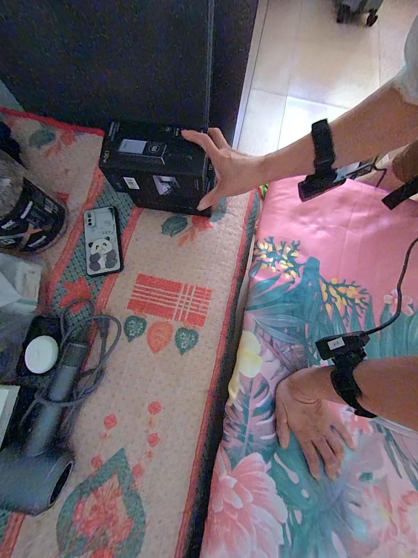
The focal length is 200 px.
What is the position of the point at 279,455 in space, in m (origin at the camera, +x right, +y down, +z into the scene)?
(0.120, 0.302, 0.342)

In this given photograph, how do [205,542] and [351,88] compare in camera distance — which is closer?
[205,542]

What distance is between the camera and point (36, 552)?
0.312 meters

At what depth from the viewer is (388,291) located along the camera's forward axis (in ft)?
1.409

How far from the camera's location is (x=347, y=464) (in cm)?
34.3

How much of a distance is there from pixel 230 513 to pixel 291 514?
0.098 m

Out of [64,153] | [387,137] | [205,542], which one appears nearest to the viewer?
[387,137]

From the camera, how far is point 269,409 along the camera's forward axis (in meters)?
0.361

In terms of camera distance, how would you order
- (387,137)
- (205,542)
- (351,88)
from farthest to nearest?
1. (351,88)
2. (205,542)
3. (387,137)

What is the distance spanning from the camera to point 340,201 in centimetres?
48.3

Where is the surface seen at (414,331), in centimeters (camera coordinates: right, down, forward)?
(41.6, 10.6, 40.5)

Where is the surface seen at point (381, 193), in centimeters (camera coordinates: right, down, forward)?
(41.7, -20.6, 48.3)

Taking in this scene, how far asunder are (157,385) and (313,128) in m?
0.506

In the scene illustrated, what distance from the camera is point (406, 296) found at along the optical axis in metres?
0.434

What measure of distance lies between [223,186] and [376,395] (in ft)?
1.228

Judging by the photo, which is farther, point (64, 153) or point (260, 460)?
point (64, 153)

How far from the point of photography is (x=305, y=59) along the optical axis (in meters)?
1.533

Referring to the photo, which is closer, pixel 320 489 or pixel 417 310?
pixel 320 489

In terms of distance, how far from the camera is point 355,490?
1.098 feet

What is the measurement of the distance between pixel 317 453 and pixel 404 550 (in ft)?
0.594

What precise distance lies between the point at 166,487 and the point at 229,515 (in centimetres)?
10.9

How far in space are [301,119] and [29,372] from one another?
1.759m

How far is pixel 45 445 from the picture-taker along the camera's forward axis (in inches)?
12.97
